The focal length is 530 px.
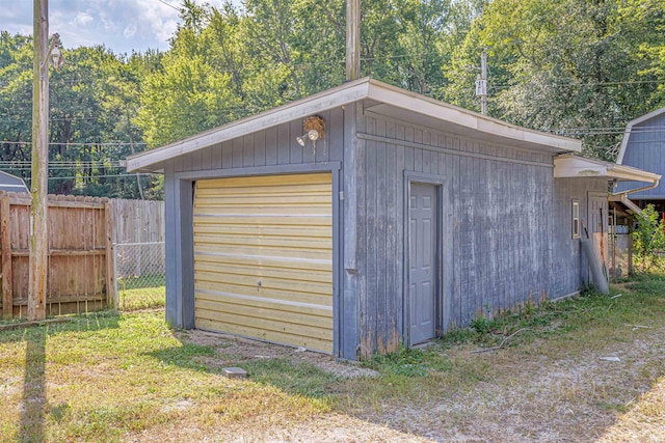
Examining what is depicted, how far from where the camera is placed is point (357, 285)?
5.14 m

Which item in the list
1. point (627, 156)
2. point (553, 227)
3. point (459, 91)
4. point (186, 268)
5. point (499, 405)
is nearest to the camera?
point (499, 405)

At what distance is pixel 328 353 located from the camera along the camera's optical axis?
18.2 ft

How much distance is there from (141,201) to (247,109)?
13.5 meters

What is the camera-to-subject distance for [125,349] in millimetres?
5805

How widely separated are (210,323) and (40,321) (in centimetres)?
238

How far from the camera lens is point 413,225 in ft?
19.6

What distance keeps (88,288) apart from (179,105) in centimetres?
1669

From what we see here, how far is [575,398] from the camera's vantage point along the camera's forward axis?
4250 millimetres

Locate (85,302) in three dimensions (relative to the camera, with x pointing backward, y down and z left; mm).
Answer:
(-8109, 1249, 3802)

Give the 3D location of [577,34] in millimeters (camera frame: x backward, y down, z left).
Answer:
(-18875, -6706, -8774)

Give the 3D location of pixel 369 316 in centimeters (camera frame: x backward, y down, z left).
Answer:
(-524, 95, -37)

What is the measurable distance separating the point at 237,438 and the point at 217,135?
3549 mm

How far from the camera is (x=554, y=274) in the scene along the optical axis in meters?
8.98

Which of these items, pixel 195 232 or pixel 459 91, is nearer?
pixel 195 232

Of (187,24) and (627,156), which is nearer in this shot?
(627,156)

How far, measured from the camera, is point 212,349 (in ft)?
19.1

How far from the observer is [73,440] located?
11.0 feet

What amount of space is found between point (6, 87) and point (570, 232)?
96.9 ft

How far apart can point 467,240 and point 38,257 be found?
18.8 ft

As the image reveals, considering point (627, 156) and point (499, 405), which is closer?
point (499, 405)

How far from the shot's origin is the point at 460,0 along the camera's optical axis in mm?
29750

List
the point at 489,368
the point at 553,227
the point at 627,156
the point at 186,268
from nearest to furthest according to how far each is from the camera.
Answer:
1. the point at 489,368
2. the point at 186,268
3. the point at 553,227
4. the point at 627,156
